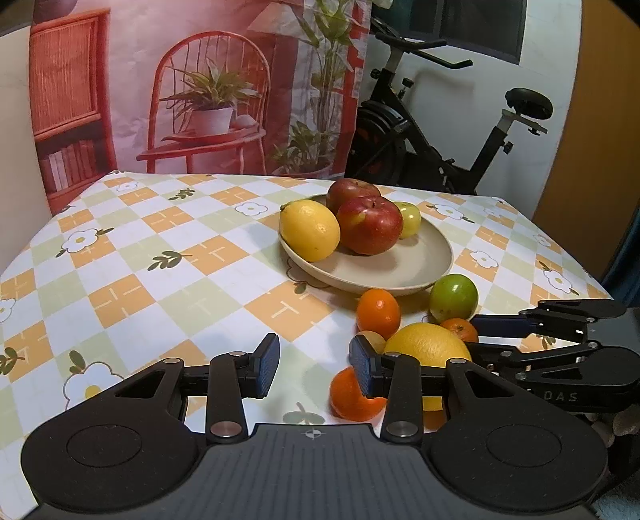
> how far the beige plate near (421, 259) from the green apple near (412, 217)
5.2 centimeters
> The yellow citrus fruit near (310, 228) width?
6.3 centimeters
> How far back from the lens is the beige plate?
32.9 centimeters
